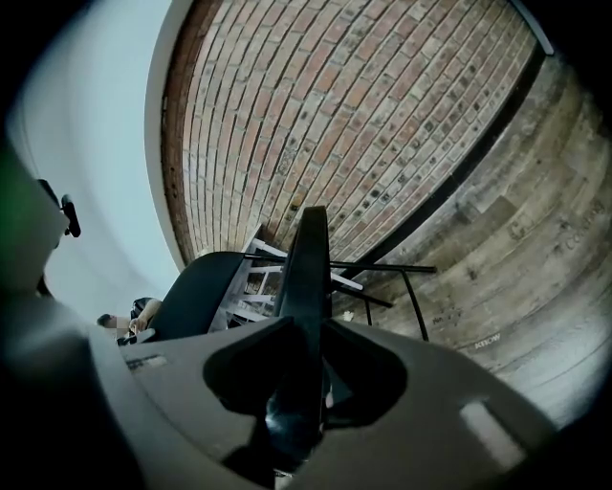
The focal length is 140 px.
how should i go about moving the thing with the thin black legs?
grip it firmly by a solid part of the frame and lift it rather than dragging it, so the legs don't scrape the floor.
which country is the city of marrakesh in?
marrakesh is in morocco.
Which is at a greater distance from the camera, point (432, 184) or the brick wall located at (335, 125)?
Point (432, 184)
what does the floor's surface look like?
weathered wood planks with visible grain
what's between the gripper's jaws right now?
there's a long, dark bar-like thing between the jaws, though it's hard to tell exactly what it is.
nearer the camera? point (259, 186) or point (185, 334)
Point (185, 334)
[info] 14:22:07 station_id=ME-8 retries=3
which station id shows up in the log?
the station id is ME-8.
